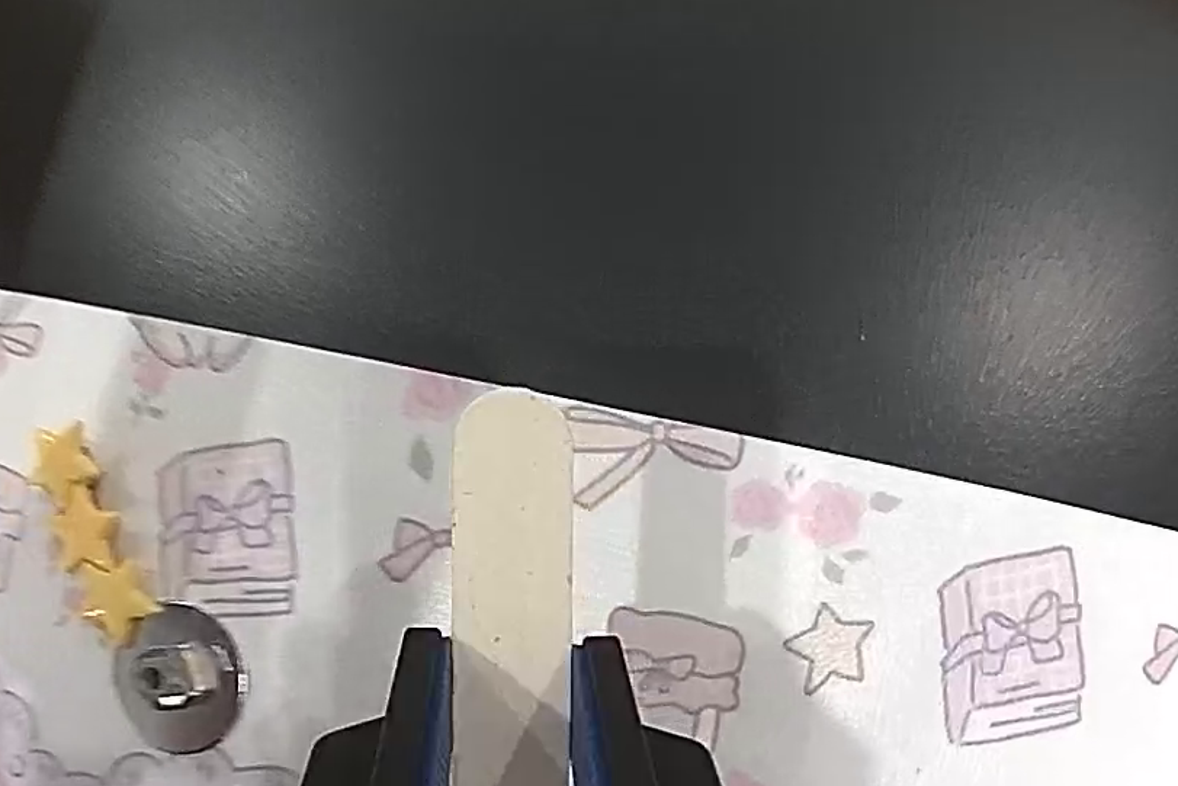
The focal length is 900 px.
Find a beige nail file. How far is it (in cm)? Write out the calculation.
Location: (514, 517)
Opposite edges: (453, 615), (572, 615)
Size in pixels = 572 - 453 = 119 px
Real size ~ 1.6 cm
Depth = focal length * real size / size in pixels = 900 * 1.6 / 119 = 12.1 cm
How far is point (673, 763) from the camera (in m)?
0.096
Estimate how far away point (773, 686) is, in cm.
18.4
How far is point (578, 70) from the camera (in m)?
0.216
